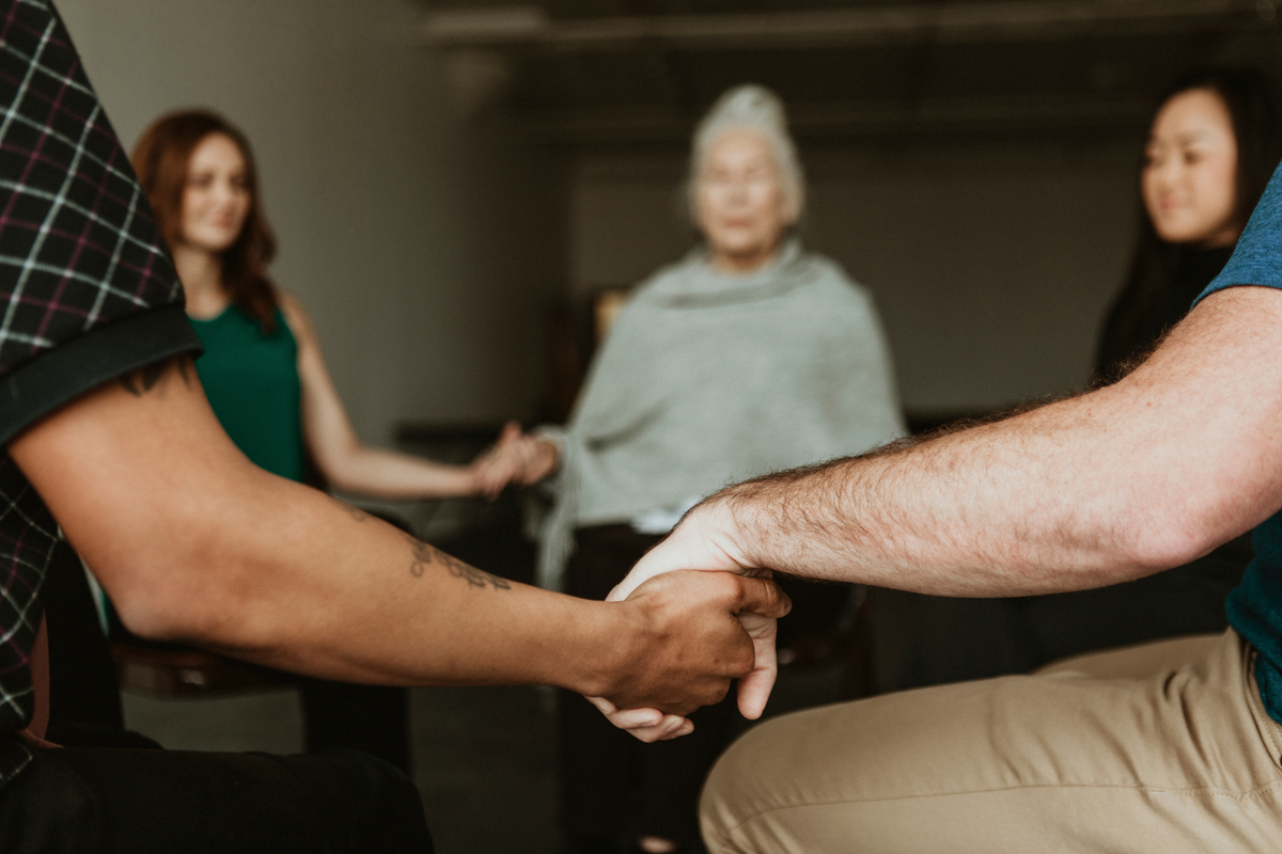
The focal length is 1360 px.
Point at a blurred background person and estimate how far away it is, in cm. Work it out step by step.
Location: (271, 377)
Endpoints: (180, 115), (405, 765)
Span in pixels = sqrt((405 - 180)^2 + (765 - 115)^2) = 688 px
Physical span ≈ 105.8 cm
Depth = focal length * physical span / span in pixels = 1360 * 105.8 / 688 = 209.1 cm
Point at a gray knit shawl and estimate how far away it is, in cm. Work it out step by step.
Location: (718, 392)
Endpoints: (551, 484), (872, 305)
Span in pixels = sqrt((872 - 551)^2 + (484 - 305)^2) = 368 px
Physical span ≈ 59.4 cm
Depth = focal length * physical span / span in pixels = 1360 * 59.4 / 368 = 219.5 cm
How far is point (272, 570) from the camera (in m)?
1.106
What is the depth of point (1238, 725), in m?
1.211
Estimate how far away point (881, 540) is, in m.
1.185
